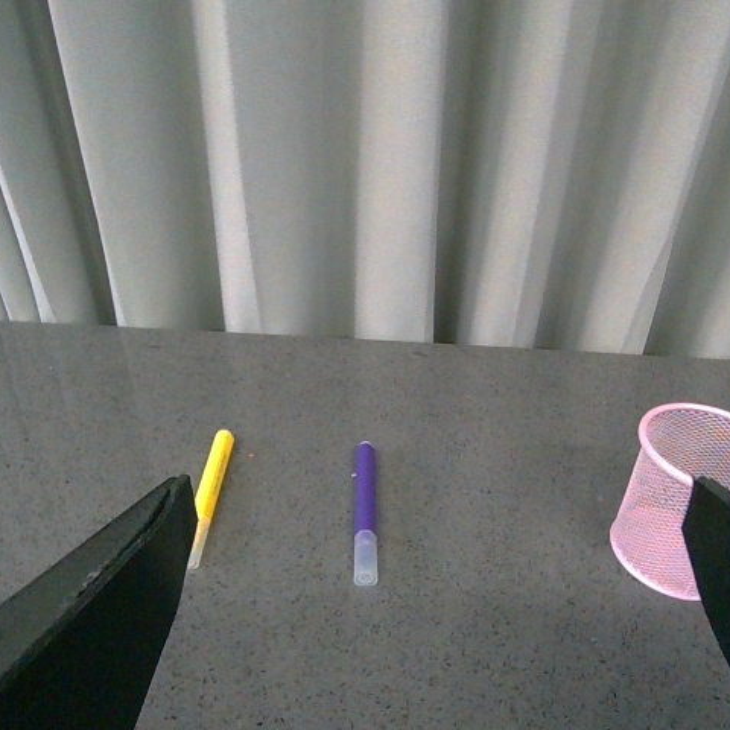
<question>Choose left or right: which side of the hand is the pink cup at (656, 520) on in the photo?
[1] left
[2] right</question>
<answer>2</answer>
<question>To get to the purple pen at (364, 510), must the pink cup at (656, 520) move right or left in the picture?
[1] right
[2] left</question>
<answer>2</answer>
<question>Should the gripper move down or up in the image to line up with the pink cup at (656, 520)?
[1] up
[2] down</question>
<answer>2</answer>
